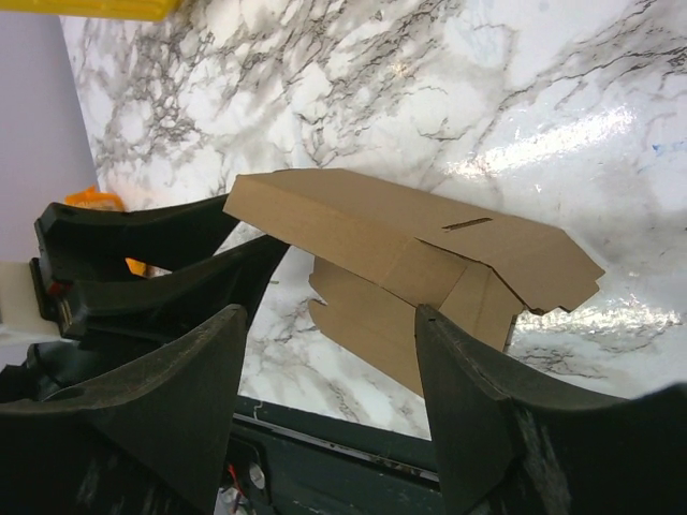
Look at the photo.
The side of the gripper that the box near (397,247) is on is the right.
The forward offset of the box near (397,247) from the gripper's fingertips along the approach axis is 3 centimeters.
